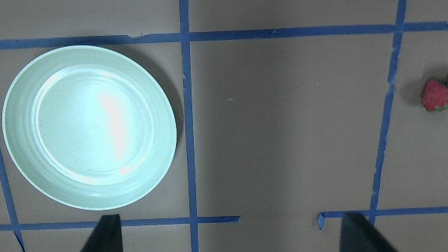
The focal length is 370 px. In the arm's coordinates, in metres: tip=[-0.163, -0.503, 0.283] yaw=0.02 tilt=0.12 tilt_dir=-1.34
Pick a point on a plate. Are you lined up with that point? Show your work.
Plate: at (91, 131)
Where the gripper would land: (212, 91)
Error right in the picture ≈ -0.146 m
Error up in the picture ≈ -0.044 m
Picture right, in the arm's axes = (cos(yaw), sin(yaw)) = (cos(0.02), sin(0.02)) = (1.000, 0.020)
Picture up, in the arm's axes = (-sin(yaw), cos(yaw)) = (-0.020, 1.000)
Move = error right × picture right + error up × picture up = -0.146 × (1.000, 0.020) + (-0.044) × (-0.020, 1.000) = (-0.145, -0.047) m
Goal = tip + move = (-0.163, -0.503) + (-0.145, -0.047) = (-0.308, -0.550) m
Distance to move = √((-0.145)² + (-0.047)²) = 0.152 m
Lined up (within 0.02 m)? 0.152 ≥ 0.02, so no
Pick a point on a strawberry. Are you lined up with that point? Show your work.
Strawberry: at (435, 95)
Where the gripper would land: (212, 91)
Error right in the picture ≈ 0.249 m
Error up in the picture ≈ -0.007 m
Picture right, in the arm's axes = (cos(yaw), sin(yaw)) = (cos(0.02), sin(0.02)) = (1.000, 0.020)
Picture up, in the arm's axes = (-sin(yaw), cos(yaw)) = (-0.020, 1.000)
Move = error right × picture right + error up × picture up = 0.249 × (1.000, 0.020) + (-0.007) × (-0.020, 1.000) = (0.249, -0.002) m
Goal = tip + move = (-0.163, -0.503) + (0.249, -0.002) = (0.086, -0.505) m
Distance to move = √(0.249² + (-0.002)²) = 0.249 m
Lined up (within 0.02 m)? 0.249 ≥ 0.02, so no
